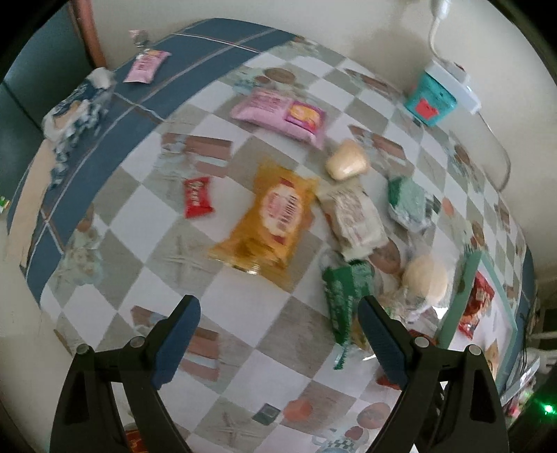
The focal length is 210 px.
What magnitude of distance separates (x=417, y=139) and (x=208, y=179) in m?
0.326

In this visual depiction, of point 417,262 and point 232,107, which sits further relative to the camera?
point 232,107

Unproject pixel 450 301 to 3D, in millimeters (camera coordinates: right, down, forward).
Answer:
(238, 85, 214)

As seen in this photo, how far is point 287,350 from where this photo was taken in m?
0.179

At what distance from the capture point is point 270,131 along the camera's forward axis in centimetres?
22.9

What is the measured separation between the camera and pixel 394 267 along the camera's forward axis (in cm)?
21.3

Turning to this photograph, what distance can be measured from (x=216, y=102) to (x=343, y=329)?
0.297m

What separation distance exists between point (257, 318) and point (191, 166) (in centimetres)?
16.7

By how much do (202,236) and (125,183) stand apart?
0.388 feet

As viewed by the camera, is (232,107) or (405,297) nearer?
(405,297)

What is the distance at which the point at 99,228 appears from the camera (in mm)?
176

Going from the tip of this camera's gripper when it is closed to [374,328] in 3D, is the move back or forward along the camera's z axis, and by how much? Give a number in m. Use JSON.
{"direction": "back", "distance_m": 0.046}

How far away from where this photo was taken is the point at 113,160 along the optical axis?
0.194 m

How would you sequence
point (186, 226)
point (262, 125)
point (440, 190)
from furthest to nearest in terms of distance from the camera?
point (440, 190) → point (262, 125) → point (186, 226)

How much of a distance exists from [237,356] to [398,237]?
0.700ft

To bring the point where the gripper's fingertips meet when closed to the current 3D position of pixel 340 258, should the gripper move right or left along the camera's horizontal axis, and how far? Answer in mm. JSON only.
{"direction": "right", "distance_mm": 63}

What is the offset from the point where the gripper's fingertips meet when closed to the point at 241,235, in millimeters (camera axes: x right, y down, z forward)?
(-27, -38, 28)

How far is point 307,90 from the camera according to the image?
25.6 cm

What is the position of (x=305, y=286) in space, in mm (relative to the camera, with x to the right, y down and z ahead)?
(26, 43, 195)

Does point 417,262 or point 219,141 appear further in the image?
point 219,141

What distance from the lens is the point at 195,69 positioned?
24.5 cm

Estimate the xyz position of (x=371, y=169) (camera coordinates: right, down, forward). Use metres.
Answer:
(0.116, -0.088, 0.237)

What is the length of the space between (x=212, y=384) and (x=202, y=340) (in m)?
0.046

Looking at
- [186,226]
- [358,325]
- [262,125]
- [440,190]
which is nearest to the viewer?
[358,325]

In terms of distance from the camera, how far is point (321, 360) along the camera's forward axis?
0.591 feet

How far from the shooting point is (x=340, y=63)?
29.3 centimetres

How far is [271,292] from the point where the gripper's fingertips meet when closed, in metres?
0.061
